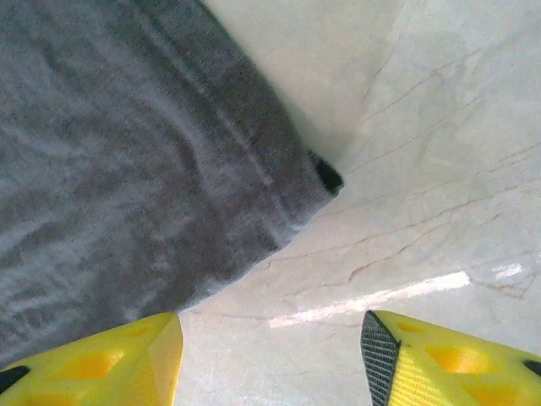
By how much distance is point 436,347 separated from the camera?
0.069 m

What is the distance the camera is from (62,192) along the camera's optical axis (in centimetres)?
17.6

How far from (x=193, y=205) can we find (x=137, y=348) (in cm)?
8.5

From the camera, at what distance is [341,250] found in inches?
5.17

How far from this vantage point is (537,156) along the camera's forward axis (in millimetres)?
98

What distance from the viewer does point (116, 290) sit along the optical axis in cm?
18.4

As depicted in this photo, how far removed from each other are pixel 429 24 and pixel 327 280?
97mm

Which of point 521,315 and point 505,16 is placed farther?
point 521,315

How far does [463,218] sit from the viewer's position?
11.1 centimetres

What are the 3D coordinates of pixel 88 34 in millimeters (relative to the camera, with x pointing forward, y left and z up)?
(140, 76, 72)

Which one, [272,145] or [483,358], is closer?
[483,358]

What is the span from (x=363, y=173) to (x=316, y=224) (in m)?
0.027

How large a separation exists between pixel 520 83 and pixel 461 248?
0.054 metres

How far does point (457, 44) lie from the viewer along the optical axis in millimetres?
96

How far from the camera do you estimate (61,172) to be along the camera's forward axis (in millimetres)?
173

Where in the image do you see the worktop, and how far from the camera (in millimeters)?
(406, 169), 113 millimeters

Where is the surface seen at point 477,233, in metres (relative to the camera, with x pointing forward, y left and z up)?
(0.111, -0.071, -0.010)

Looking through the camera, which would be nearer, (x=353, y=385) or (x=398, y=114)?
(x=398, y=114)
